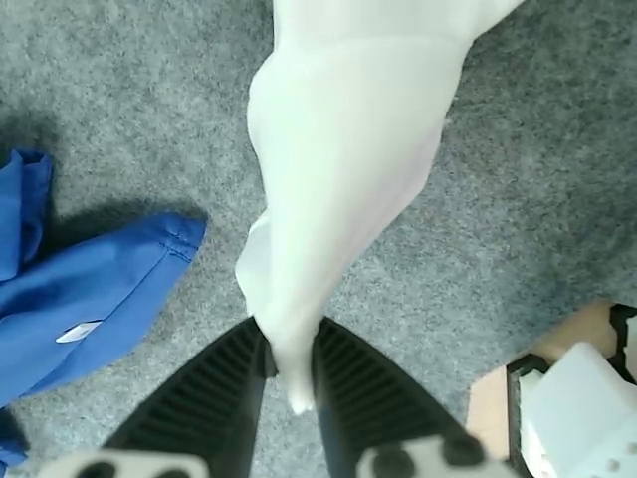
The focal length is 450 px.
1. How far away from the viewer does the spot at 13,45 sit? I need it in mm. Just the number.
196
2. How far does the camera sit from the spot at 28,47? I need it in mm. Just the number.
196
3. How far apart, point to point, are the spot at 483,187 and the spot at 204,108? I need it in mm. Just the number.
127
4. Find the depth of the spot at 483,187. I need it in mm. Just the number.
197
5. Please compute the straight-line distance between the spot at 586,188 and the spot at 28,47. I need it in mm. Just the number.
249
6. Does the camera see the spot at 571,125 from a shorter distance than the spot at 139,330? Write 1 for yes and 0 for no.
1
